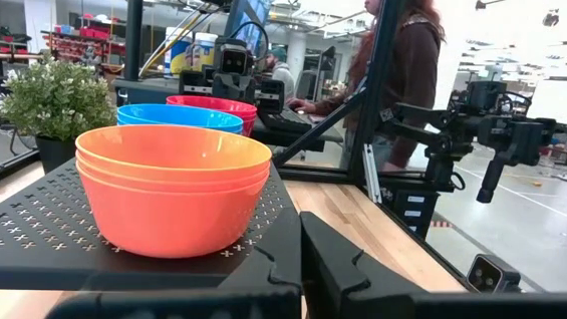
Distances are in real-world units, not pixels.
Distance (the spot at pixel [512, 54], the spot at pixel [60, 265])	5.023 m.
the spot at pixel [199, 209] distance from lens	0.165 m.
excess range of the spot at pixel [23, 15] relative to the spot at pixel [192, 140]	3.521 m.
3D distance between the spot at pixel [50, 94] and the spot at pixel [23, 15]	4.480 m.
